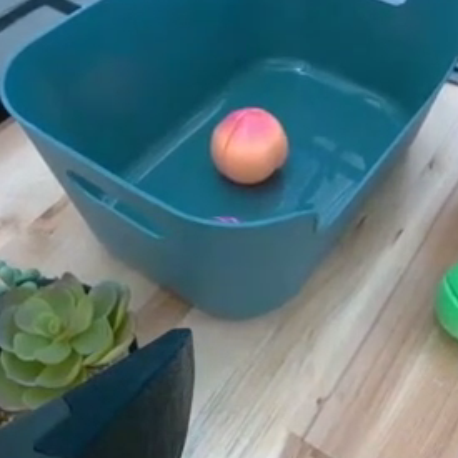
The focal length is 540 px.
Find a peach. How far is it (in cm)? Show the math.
Position in the image: (247, 144)
Edges: (216, 169), (280, 123)
Span in pixels = √((280 - 216)² + (169 - 123)²) = 79 px
Real span ≈ 5.4 cm
Distance from the camera = focal length × real span / span in pixels = 540 × 5.4 / 79 = 36.9 cm
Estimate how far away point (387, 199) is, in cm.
39.9
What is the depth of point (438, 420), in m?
0.304
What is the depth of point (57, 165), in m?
0.276
